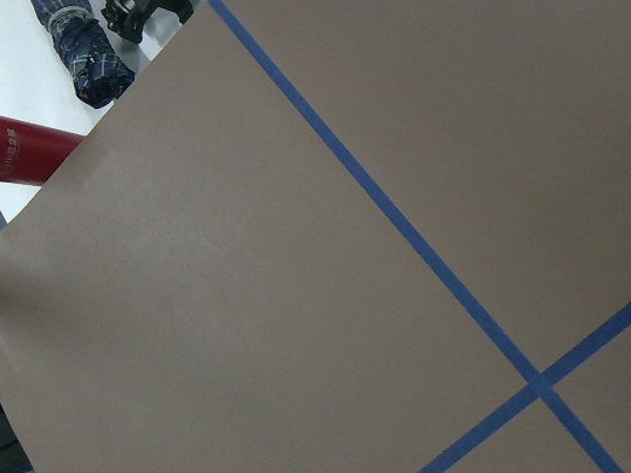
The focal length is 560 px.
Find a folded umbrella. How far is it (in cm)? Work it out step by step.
Pixel: (78, 29)
Endpoints: (47, 32), (91, 6)
Span in pixels = sqrt((91 - 47)^2 + (32 - 6)^2) = 51 px
Real span: about 5.5 cm
Distance from the camera = focal length * real span / span in pixels = 560 * 5.5 / 51 = 60.4 cm
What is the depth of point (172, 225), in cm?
47.7
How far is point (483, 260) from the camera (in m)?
0.383
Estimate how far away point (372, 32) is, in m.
0.430
